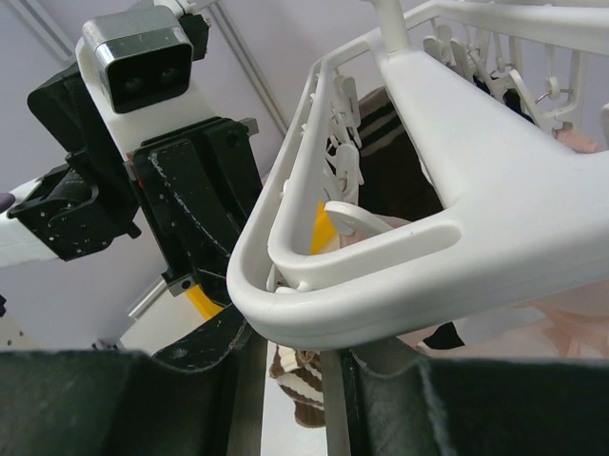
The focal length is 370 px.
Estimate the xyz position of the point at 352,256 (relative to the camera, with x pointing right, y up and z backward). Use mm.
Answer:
(12, -6, -92)

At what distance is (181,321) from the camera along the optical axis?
0.80 meters

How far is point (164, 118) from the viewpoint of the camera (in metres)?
0.19

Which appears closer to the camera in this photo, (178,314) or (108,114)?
(108,114)

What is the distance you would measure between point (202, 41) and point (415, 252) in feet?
0.52

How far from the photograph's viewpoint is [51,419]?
3.0 cm

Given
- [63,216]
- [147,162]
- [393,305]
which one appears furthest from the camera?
[63,216]

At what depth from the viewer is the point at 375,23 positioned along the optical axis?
643 millimetres

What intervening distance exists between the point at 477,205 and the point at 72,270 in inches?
36.05

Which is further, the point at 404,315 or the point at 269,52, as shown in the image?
the point at 269,52

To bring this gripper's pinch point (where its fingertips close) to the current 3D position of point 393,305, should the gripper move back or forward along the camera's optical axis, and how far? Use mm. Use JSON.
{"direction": "back", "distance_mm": 69}

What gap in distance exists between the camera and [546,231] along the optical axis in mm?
76

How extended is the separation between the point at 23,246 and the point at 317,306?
0.31 meters

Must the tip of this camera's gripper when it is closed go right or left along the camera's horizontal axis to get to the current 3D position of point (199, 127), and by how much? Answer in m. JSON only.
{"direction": "left", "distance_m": 0.051}

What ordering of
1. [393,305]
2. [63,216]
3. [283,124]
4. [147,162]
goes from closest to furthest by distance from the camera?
[393,305] < [147,162] < [63,216] < [283,124]

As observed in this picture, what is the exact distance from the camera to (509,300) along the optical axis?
0.255 feet

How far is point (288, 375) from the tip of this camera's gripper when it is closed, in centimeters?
9.8

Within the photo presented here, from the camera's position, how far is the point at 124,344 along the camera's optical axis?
836 millimetres

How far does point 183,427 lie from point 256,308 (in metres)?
0.04

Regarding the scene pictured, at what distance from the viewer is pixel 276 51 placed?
874mm

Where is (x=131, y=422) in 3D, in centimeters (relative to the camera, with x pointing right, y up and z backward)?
(-1.7, -1.9, -3.7)

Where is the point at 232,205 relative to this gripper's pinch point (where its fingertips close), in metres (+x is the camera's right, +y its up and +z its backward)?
(-0.035, 0.034, -0.051)

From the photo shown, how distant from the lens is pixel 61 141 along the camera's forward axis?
0.813ft

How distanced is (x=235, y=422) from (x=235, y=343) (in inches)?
0.63

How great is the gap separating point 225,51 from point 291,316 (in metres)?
0.98

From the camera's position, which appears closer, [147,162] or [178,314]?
[147,162]

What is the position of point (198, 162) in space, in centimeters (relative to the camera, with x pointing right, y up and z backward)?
(-5.4, 3.5, -18.8)
